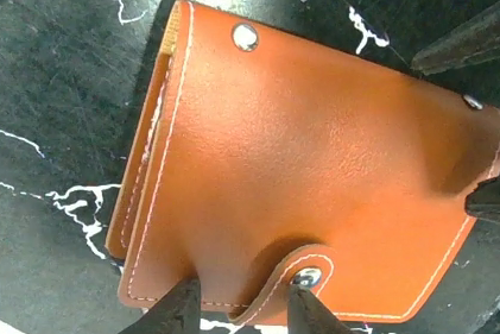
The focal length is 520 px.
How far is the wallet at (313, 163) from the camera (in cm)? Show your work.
True span ≈ 8.0 cm
Opposite edges: (266, 323), (346, 53)
Span in the image = √((346 - 266)² + (323 - 53)²) = 282 px
Distance from the camera = focal length × true span / span in the image = 520 × 8.0 / 282 = 14.8 cm
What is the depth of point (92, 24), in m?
0.116
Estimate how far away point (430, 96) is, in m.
0.140
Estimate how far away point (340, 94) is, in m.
0.131
